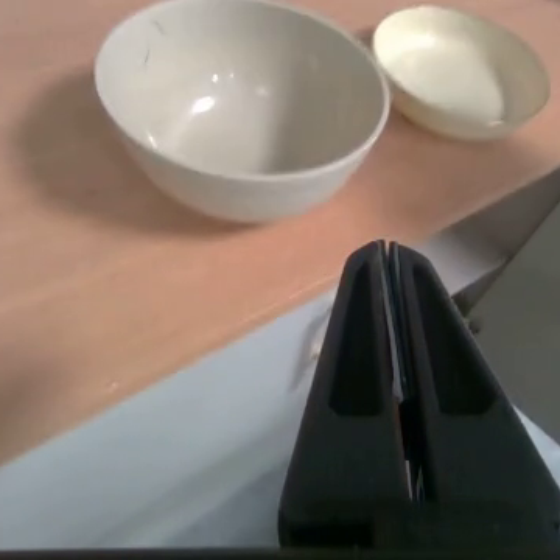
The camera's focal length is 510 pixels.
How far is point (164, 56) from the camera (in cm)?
30.1
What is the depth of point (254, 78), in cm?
33.1
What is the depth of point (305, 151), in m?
0.320
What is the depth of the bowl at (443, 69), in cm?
39.4
